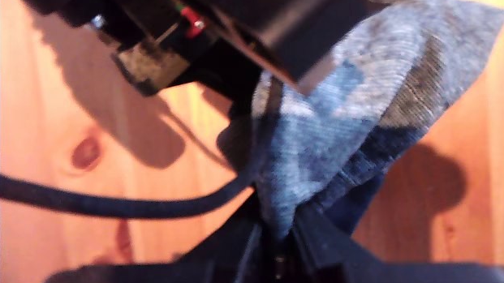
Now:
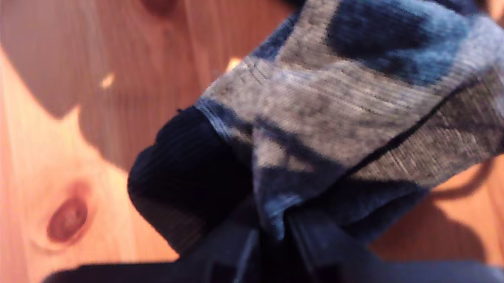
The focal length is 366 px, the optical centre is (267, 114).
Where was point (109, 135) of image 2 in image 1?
[116, 94]
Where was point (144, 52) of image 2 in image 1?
hidden
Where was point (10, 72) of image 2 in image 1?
[41, 38]
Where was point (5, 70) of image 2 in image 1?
[37, 36]
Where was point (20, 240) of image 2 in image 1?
[51, 164]
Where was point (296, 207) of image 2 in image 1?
on the gripper
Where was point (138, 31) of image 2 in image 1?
hidden
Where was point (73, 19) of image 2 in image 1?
hidden
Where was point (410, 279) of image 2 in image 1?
on the gripper
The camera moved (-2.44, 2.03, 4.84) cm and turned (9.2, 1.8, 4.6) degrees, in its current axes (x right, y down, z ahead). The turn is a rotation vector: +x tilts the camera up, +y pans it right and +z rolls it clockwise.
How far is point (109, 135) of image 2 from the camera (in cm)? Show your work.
In image 1: (116, 94)
Lens distortion: small
Corrected for the turn = (116, 94) rotated by (-9.2, -1.8, -4.6) degrees = (103, 166)
Disparity in y = 166 - 135 = 31 px
Pixels from centre = 166 - 114 = 52 px
Depth = (focal length · move down - pixels from centre · move ahead) / disparity = (366 · 2.03 - 52 · 4.84) / 31 = (742.98 - 251.68) / 31 = 491.3 / 31 = 15.8 cm
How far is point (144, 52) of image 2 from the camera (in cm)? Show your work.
In image 1: hidden, so can't triangulate
Depth by eye ≈ 15.4 cm
